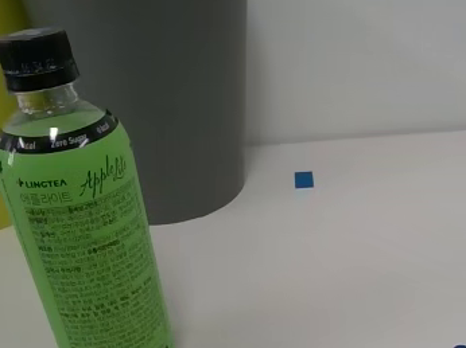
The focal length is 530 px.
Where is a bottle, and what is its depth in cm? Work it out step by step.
Location: (88, 241)
Edge pixels: (17, 235), (143, 204)
Size in pixels = √((143 - 17)² + (235 - 204)²) = 130 px
Real size ≈ 6.0 cm
Depth = focal length · real size / size in pixels = 530 · 6.0 / 130 = 24.5 cm
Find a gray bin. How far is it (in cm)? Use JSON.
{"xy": [150, 78], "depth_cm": 41.4}
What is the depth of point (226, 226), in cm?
48.0
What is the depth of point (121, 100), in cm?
42.1
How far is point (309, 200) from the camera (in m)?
0.510
